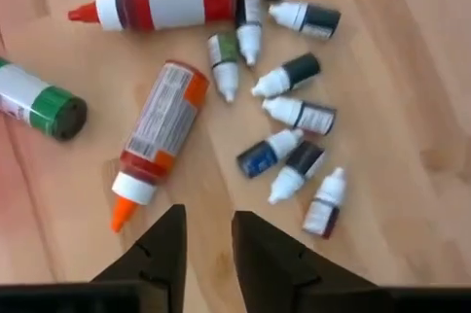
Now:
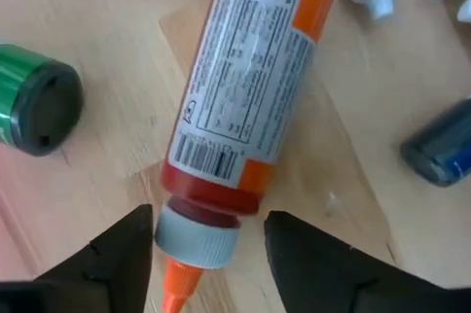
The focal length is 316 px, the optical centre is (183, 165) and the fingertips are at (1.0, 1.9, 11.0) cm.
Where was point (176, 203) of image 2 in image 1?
[126, 168]
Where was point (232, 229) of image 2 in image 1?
[152, 186]
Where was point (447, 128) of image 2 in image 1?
[251, 150]
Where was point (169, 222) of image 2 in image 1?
[121, 177]
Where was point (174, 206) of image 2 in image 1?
[124, 170]
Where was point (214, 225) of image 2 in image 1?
[142, 180]
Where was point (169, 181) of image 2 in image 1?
[124, 157]
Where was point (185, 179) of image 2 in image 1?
[131, 156]
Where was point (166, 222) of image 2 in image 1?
[120, 177]
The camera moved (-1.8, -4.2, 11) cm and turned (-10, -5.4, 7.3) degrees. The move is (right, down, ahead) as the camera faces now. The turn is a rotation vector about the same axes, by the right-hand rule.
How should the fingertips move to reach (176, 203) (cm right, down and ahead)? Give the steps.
Same point in image 1: (126, 168)
Lens distortion: small
Without the rotation = (126, 168) rotated by (10, 5.4, -7.3) degrees = (153, 118)
Disparity in y = 118 - 203 = -85 px
Pixels from centre = 118 - 165 = -47 px
Depth = (focal length × move down - pixels from centre × move ahead) / disparity = (316 × (-4.2) - (-47) × 11) / (-85) = (-1327.2 - (-517)) / (-85) = -810.2 / (-85) = 9.5 cm
Right of the camera = (x - centre x) × depth / focal length = (176 - 183) × 9.5 / 316 = -0.2 cm
Down from the camera = (y - centre y) × depth / focal length = (203 - 165) × 9.5 / 316 = 1.1 cm
Offset = (right, down, depth) - fingertips = (-0.2, 1.1, 9.5) - (1.0, 1.9, 11.0) = (-1.2, -0.8, -1.5) cm
Between the fingers? maybe
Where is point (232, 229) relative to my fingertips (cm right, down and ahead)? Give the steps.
Same point in image 1: (152, 186)
Lens distortion: small
Without the rotation = (152, 186) rotated by (10, 5.4, -7.3) degrees = (181, 133)
Disparity in y = 133 - 229 = -96 px
Pixels from centre = 133 - 165 = -32 px
Depth = (focal length × move down - pixels from centre × move ahead) / disparity = (316 × (-4.2) - (-32) × 11) / (-96) = (-1327.2 - (-352)) / (-96) = -975.2 / (-96) = 10.2 cm
Right of the camera = (x - centre x) × depth / focal length = (232 - 183) × 10.2 / 316 = 1.6 cm
Down from the camera = (y - centre y) × depth / focal length = (229 - 165) × 10.2 / 316 = 2.1 cm
Offset = (right, down, depth) - fingertips = (1.6, 2.1, 10.2) - (1.0, 1.9, 11.0) = (0.6, 0.2, -0.8) cm
Between the fingers? yes
